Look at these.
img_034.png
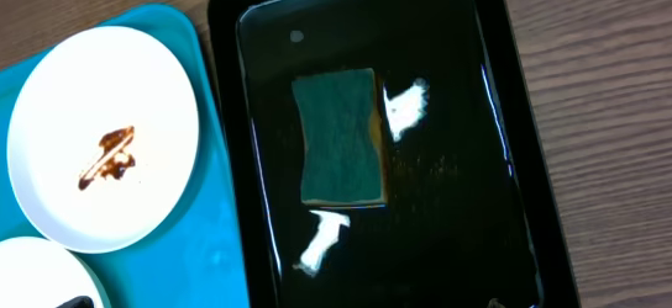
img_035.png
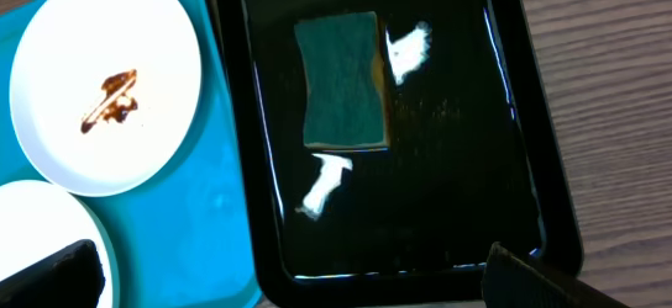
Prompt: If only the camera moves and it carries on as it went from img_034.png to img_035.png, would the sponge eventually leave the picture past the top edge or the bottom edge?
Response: The top edge

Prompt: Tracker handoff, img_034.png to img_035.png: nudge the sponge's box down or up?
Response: Up

